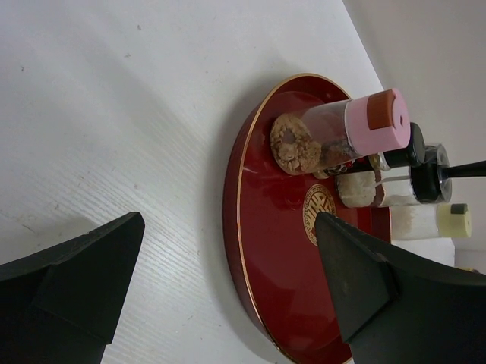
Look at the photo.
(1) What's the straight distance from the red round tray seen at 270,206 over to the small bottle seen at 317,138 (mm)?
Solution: 74 mm
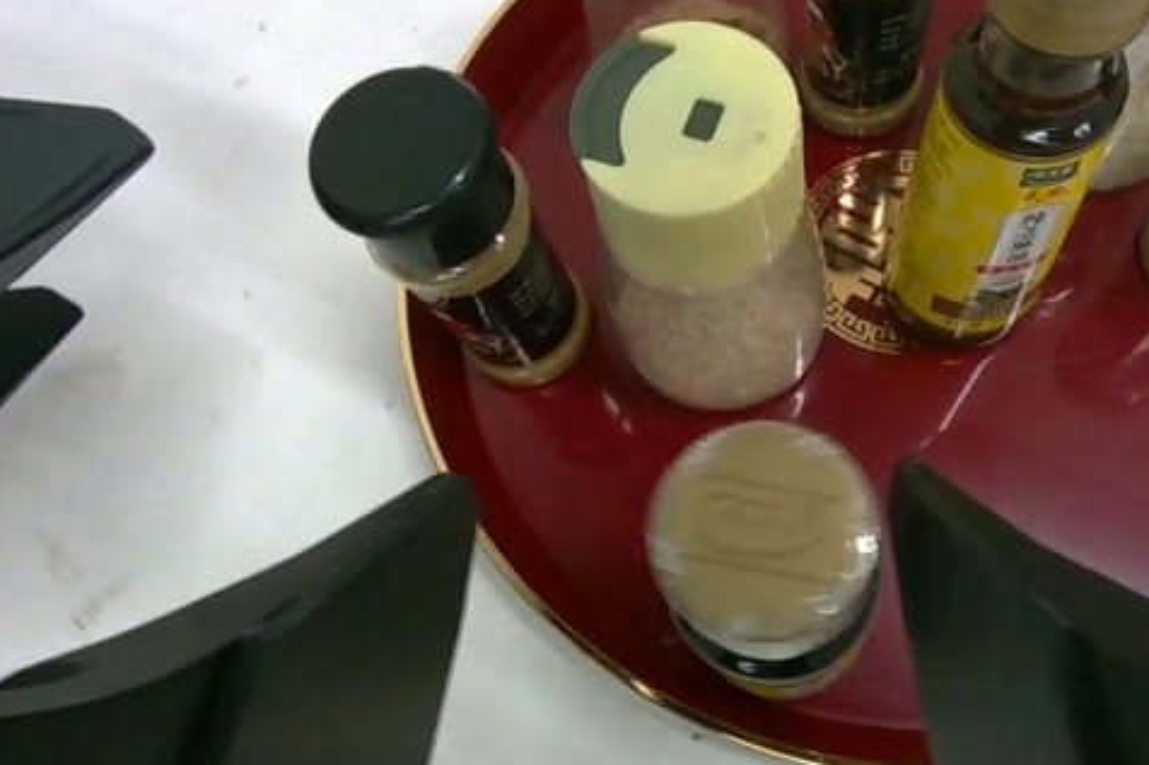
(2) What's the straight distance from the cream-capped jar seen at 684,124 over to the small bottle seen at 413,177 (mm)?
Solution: 57 mm
